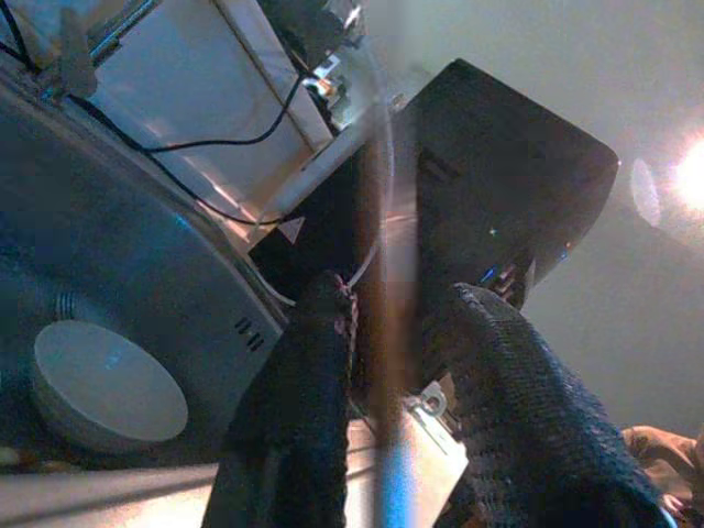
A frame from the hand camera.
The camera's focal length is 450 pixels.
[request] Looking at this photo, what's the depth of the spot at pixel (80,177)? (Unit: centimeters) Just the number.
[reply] 45.2
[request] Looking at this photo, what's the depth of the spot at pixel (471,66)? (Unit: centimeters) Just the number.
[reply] 65.5
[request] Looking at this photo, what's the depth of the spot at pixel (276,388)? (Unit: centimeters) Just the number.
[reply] 6.7
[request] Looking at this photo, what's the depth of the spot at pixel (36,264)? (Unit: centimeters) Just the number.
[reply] 47.2
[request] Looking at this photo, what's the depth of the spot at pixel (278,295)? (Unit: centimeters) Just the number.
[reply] 58.6
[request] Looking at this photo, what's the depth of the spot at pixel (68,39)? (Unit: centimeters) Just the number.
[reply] 37.3
